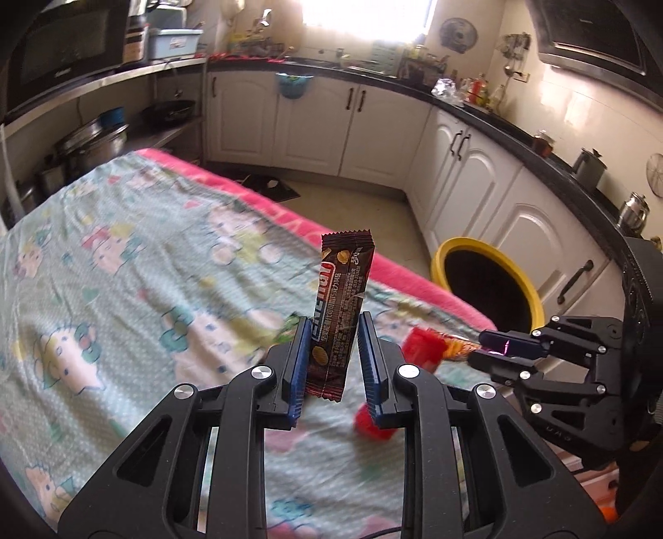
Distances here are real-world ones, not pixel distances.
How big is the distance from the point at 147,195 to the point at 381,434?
43.9 cm

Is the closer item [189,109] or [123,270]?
[123,270]

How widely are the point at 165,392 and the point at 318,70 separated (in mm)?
1398

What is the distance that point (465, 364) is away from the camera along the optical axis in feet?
0.754

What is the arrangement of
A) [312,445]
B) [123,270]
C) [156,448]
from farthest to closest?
[123,270] > [312,445] > [156,448]

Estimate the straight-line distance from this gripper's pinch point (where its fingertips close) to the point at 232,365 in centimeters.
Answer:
11.0

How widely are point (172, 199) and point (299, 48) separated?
1.730 metres

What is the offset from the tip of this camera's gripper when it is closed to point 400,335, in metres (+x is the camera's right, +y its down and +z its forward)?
(0.070, 0.038, 0.115)

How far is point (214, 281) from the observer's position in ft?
0.794

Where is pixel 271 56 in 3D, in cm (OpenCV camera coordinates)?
(-39.3, -136.0, 123.1)

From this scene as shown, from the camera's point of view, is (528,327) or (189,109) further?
(189,109)

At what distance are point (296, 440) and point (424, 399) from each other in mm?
143

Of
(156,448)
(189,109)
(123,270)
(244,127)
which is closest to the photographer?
(156,448)

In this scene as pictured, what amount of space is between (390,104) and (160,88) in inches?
53.00

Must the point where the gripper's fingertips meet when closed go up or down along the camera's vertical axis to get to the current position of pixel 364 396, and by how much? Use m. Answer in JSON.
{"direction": "down", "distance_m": 0.077}

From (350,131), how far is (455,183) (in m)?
0.667

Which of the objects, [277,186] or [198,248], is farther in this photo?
[277,186]

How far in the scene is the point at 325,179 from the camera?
59.55 inches

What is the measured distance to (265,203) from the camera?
359mm

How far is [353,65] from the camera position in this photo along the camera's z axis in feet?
4.139

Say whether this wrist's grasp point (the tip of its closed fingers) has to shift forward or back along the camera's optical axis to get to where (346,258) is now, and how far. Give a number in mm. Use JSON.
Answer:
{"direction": "back", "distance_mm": 26}

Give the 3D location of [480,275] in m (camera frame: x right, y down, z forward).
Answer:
(0.342, 0.026, 0.517)

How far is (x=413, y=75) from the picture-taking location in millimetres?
1340

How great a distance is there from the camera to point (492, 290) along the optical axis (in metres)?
0.509

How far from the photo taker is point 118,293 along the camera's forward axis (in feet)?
0.656

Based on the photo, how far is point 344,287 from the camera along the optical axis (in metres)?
0.104

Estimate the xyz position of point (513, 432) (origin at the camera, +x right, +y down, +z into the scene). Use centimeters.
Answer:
(5.0, 4.6, 4.4)
